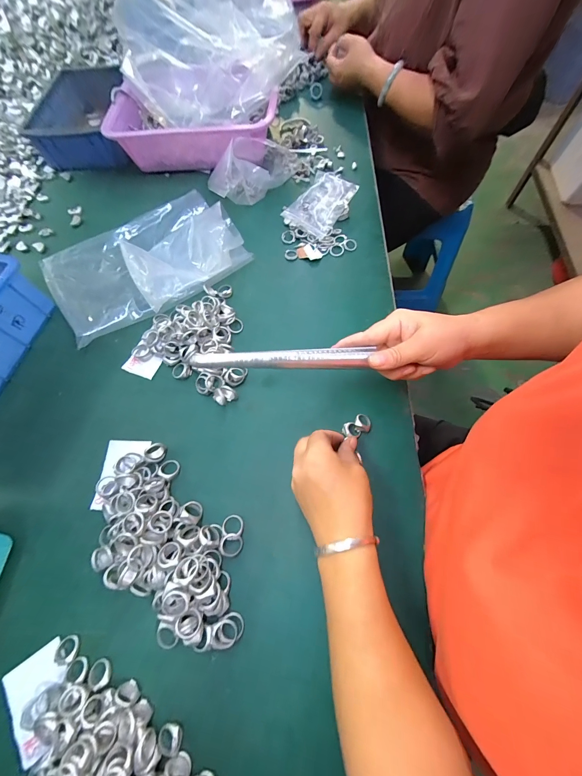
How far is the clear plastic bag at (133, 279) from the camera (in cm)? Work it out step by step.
Endpoints: (57, 307), (235, 226)
Real size ≈ 30.7 cm
Apparent size = √((235 - 57)² + (307 - 226)²) = 196 px
Focal length ≈ 290 px
Depth = focal length · real size / apparent size = 290 · 30.7 / 196 = 45.4 cm
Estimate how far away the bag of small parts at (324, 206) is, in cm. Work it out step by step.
Endpoints: (345, 179), (298, 230)
Real size ≈ 11.8 cm
Apparent size = √((345 - 298)² + (230 - 179)²) = 69 px
Depth = focal length · real size / apparent size = 290 · 11.8 / 69 = 49.6 cm
